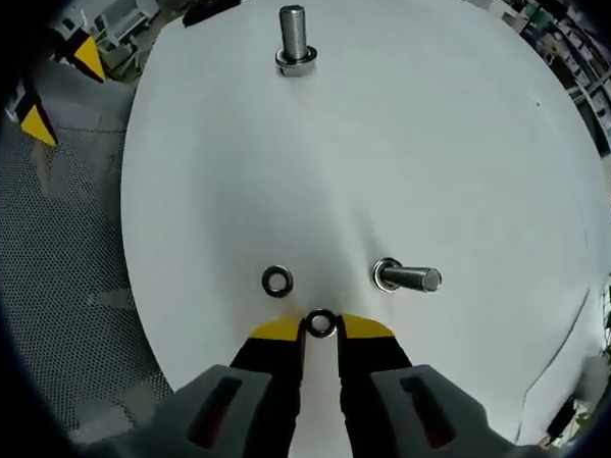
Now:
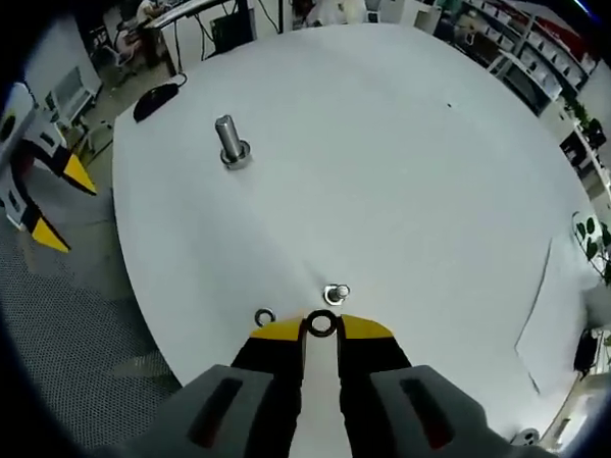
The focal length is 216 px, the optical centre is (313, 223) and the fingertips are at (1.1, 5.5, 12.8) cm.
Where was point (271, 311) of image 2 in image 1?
[286, 270]
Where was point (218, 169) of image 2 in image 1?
[270, 73]
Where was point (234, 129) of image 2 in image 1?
[303, 23]
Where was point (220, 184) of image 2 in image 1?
[269, 90]
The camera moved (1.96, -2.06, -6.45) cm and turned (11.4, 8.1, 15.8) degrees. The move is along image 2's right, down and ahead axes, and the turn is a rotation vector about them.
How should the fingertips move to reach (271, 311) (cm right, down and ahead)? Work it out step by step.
In image 1: (286, 270)
Lens distortion: too large to triangulate
Estimated depth ≈ 18.4 cm
Right of the camera ≈ -3.9 cm
Down from the camera ≈ 8.1 cm
From the fingertips = (right, down, depth) − fingertips = (-3.9, 8.1, 18.4) − (1.1, 5.5, 12.8) = (-5.0, 2.6, 5.6) cm
Between the fingers? no
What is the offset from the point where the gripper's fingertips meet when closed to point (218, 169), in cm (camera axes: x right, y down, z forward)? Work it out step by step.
In image 1: (270, 73)
Lens distortion: too large to triangulate
Estimated depth ≈ 24.2 cm
Right of the camera ≈ -11.7 cm
Down from the camera ≈ -6.6 cm
From the fingertips = (right, down, depth) − fingertips = (-11.7, -6.6, 24.2) − (1.1, 5.5, 12.8) = (-12.8, -12.1, 11.4) cm
Between the fingers? no
